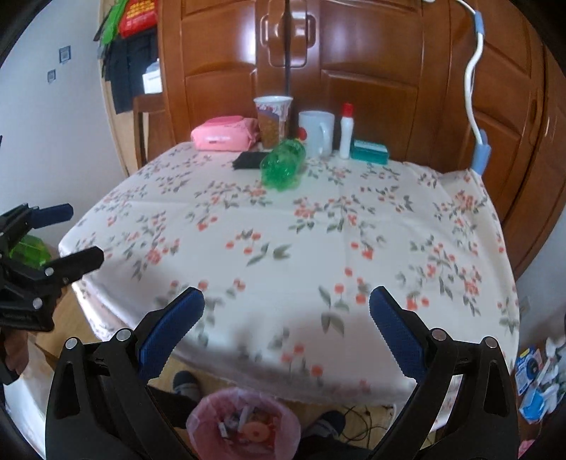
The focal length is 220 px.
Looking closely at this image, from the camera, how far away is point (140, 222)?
31.1cm

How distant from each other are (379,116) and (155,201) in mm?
522

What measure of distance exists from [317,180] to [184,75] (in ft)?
1.677

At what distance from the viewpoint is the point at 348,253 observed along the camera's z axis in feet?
0.844

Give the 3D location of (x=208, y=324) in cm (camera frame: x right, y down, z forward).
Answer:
(-7.0, 9.1, 18.9)

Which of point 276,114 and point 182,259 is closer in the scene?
point 182,259

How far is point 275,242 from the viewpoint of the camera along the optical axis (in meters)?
0.273

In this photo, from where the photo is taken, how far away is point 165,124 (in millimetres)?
814

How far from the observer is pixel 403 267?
236mm

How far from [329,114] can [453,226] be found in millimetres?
356

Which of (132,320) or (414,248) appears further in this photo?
(414,248)

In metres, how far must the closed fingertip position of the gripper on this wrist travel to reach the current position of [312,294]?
0.097

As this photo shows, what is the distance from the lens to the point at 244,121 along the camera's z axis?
0.472m

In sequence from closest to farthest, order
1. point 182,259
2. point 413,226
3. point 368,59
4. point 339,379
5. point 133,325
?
point 339,379 → point 133,325 → point 182,259 → point 413,226 → point 368,59

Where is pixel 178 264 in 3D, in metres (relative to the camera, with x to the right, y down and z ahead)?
(-0.126, 0.041, 0.246)

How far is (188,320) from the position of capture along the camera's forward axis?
0.093 metres

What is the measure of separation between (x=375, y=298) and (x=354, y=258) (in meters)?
0.153

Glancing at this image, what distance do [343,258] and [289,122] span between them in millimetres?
360

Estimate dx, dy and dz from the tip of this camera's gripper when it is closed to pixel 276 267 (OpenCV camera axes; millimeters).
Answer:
(-6, 4, 114)

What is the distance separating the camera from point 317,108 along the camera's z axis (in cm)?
46.1

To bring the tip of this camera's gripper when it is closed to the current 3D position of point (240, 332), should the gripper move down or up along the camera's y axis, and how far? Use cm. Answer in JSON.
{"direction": "down", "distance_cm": 5.7}

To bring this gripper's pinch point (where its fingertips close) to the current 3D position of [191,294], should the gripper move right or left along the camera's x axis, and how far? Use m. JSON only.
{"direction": "left", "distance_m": 0.045}

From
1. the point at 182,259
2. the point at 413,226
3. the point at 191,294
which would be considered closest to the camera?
the point at 191,294

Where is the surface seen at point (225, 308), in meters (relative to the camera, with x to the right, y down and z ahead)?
(-0.055, 0.077, 0.204)

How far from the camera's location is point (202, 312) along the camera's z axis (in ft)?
0.350

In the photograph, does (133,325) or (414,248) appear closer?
(133,325)

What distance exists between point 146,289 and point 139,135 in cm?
103.0
